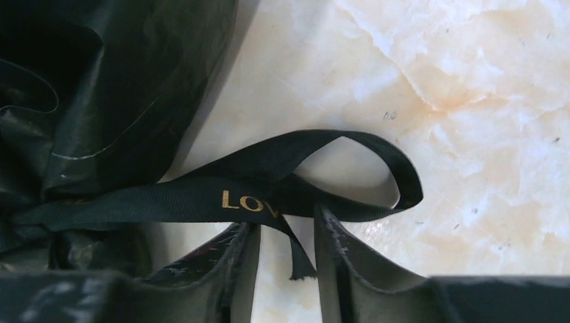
| the spot at (527, 60) depth value | 15cm |
| camera-to-spot at (544, 133) distance | 16cm |
| estimated depth of the spot at (316, 158) | 16cm |
| the spot at (539, 113) distance to camera | 16cm |
| viewer distance to the spot at (568, 217) | 16cm |
| camera-to-spot at (288, 20) distance | 15cm |
| the spot at (316, 158) → the spot at (17, 121) length | 12cm |
| camera depth of the spot at (17, 121) | 10cm |
